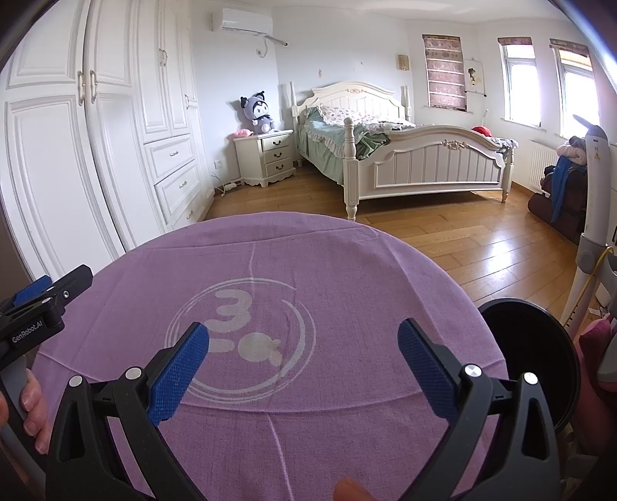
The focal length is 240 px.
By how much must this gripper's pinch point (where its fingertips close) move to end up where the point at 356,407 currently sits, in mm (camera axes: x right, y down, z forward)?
(38, 72, 15)

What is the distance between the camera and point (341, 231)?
1.112ft

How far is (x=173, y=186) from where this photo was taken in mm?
1301

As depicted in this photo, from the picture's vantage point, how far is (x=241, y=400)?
6.15 inches

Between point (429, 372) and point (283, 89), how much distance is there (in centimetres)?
364.0

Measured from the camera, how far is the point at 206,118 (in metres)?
2.18

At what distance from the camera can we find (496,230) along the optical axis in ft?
4.48

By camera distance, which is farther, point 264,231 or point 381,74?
point 381,74

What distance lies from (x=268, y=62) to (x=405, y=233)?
297.3 centimetres

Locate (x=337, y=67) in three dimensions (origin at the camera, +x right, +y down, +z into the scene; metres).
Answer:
(0.518, -2.829, 2.658)

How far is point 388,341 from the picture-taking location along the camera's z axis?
0.19 m

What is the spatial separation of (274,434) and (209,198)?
239.8cm

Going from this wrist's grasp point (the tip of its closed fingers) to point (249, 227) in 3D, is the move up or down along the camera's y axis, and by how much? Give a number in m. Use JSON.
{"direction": "up", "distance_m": 0.086}

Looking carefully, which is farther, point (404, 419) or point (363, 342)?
point (363, 342)

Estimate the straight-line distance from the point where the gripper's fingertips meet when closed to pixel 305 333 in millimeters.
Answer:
86

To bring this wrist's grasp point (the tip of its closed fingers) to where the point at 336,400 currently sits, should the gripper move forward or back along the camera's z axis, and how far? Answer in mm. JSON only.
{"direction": "forward", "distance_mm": 22}

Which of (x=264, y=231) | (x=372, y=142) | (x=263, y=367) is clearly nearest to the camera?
(x=263, y=367)

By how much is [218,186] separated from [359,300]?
8.934 ft

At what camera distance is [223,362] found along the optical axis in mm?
187

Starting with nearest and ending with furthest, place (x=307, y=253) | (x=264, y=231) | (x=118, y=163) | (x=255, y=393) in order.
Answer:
(x=255, y=393)
(x=307, y=253)
(x=264, y=231)
(x=118, y=163)

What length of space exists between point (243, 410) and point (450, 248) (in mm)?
1451

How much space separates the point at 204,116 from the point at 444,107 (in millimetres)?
3608

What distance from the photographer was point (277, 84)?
270.1 cm

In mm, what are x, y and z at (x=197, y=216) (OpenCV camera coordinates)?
(-858, -332, 1791)

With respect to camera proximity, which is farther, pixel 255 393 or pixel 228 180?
pixel 228 180

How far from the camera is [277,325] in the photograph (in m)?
0.22

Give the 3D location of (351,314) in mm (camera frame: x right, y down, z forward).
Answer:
(47, 55, 220)
